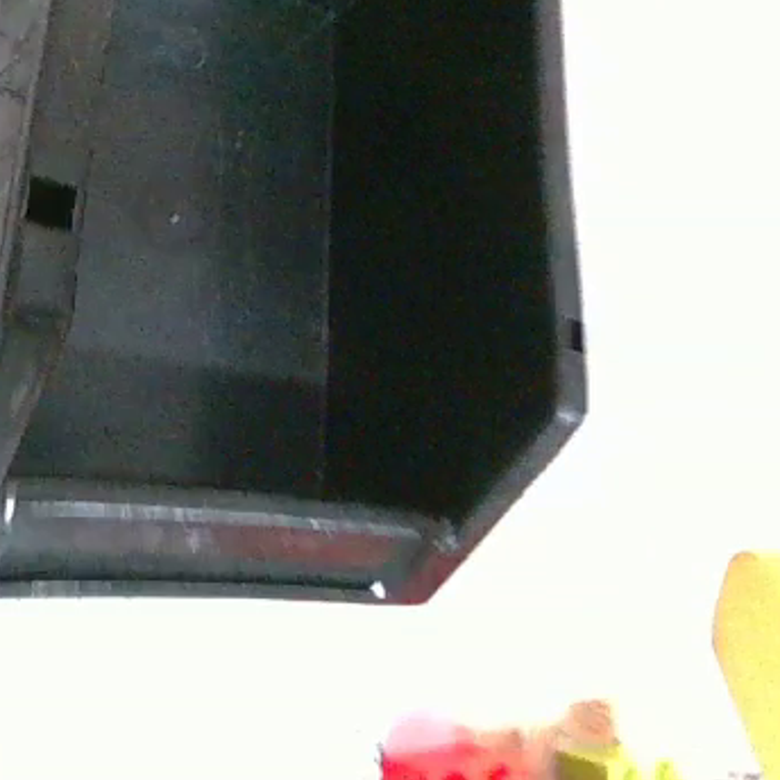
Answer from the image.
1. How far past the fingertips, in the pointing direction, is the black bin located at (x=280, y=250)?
Approximately 14.8 cm
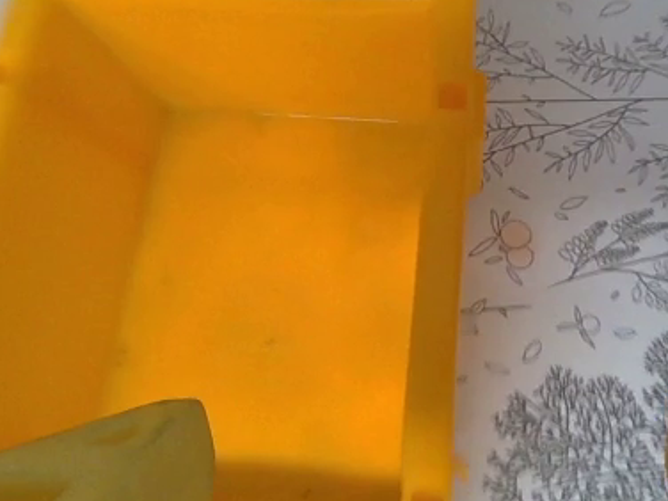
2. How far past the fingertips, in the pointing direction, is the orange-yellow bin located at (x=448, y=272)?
Approximately 5.6 cm
